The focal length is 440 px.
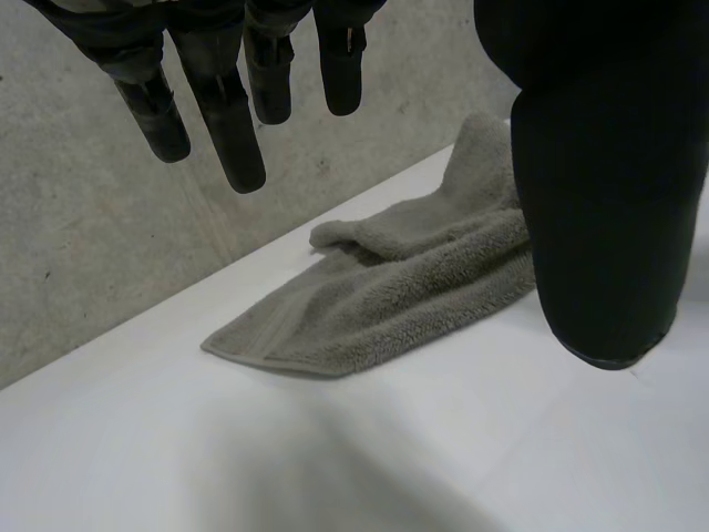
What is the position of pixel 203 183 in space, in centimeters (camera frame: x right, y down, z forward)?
(-22.0, -12.5, 62.6)

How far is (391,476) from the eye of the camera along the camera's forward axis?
228 mm

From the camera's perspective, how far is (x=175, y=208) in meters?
0.609

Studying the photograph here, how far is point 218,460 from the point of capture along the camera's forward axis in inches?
11.36

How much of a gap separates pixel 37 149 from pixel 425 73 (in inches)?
25.44

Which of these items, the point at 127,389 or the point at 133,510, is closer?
the point at 133,510

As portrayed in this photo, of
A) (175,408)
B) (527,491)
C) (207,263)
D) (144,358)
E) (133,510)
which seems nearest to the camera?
(527,491)

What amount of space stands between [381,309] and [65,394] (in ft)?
1.201

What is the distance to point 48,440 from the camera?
388 mm

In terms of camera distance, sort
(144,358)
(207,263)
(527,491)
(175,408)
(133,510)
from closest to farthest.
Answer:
(527,491), (133,510), (175,408), (144,358), (207,263)

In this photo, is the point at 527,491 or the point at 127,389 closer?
the point at 527,491

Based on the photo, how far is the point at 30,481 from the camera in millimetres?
343

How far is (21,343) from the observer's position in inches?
20.80

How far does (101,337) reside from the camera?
56.6 cm

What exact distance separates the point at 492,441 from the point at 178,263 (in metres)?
0.521

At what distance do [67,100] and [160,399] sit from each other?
391mm

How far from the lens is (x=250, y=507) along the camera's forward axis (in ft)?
0.804

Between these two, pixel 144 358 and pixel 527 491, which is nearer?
pixel 527 491

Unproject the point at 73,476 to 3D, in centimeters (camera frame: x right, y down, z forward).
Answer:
(-21.6, 15.8, 33.1)

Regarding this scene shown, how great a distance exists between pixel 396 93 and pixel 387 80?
1.14 inches

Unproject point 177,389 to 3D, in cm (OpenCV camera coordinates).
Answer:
(-16.2, 10.9, 39.4)

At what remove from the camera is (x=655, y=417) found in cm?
20.6

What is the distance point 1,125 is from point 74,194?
0.327 ft
